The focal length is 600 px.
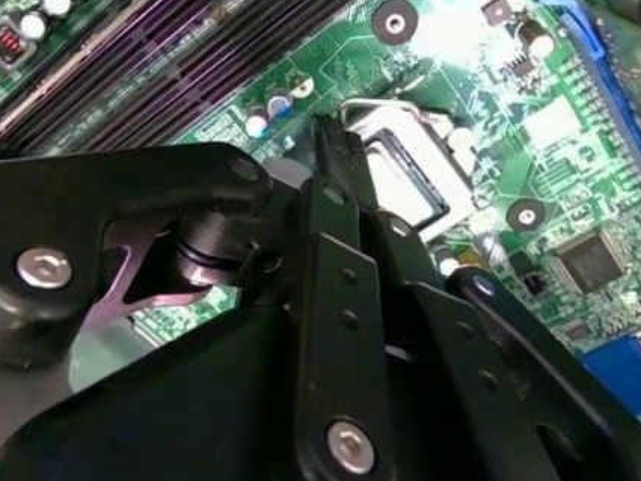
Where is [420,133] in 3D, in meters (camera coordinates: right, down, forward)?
(0.028, -0.030, 0.167)

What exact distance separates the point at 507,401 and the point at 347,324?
2.5 cm

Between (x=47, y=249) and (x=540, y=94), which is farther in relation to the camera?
(x=540, y=94)

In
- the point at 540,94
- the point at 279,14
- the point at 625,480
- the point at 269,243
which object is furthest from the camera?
the point at 540,94

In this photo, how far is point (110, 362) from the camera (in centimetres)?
19.7

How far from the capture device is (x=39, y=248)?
0.240ft

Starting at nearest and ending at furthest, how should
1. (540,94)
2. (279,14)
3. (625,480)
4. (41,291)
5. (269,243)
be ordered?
(41,291)
(625,480)
(269,243)
(279,14)
(540,94)

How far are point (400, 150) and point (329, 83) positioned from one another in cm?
2.8

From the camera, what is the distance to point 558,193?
0.609 feet

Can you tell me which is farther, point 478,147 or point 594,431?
point 478,147

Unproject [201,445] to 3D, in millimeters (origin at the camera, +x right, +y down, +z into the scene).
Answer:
(-13, 22, 65)

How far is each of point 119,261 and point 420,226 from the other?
0.352 ft

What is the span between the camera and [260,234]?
0.375 ft

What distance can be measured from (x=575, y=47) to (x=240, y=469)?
139 millimetres

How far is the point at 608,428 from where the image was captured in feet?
0.32

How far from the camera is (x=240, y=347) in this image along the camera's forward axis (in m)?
0.08

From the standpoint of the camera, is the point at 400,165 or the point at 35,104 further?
the point at 400,165

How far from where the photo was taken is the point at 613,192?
0.19m

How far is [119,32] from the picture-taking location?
14.2 cm

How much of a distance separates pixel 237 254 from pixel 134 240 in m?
0.02

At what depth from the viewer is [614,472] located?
0.301 ft

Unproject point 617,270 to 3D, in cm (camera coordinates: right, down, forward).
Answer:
(9.7, 1.0, 20.2)

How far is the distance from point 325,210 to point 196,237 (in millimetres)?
25
